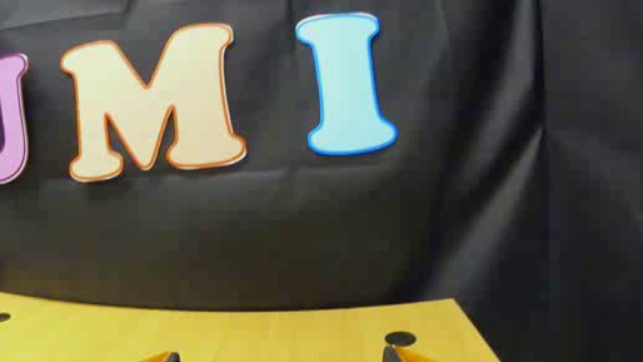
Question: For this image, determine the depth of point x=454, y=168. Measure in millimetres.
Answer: 785

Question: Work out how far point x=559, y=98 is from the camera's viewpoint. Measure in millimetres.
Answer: 718

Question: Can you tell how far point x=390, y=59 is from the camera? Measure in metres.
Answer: 0.754

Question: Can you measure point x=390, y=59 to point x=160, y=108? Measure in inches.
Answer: 18.4

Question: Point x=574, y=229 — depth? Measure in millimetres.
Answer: 698

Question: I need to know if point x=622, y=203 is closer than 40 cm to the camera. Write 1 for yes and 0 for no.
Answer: 0

